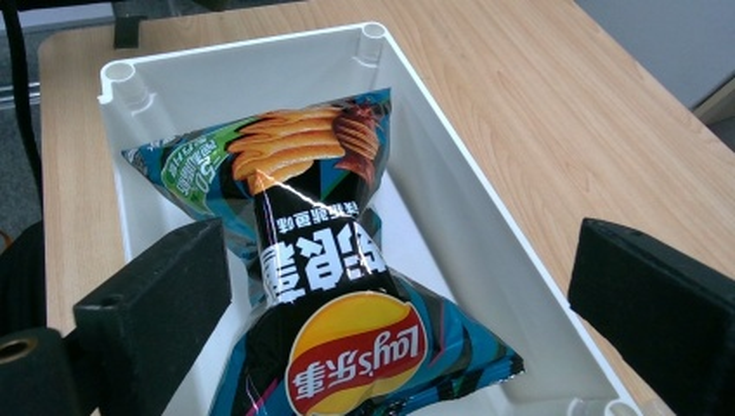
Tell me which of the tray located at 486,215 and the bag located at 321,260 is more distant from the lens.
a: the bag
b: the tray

b: the tray

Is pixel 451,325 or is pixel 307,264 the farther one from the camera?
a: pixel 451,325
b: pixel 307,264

a: pixel 451,325

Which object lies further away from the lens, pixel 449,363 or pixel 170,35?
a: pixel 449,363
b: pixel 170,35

b: pixel 170,35

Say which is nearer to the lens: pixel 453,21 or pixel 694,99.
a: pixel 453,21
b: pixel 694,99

a: pixel 453,21

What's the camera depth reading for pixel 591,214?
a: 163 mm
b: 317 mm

b: 317 mm

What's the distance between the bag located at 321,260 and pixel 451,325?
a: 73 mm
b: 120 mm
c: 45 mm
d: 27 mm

a: 73 mm

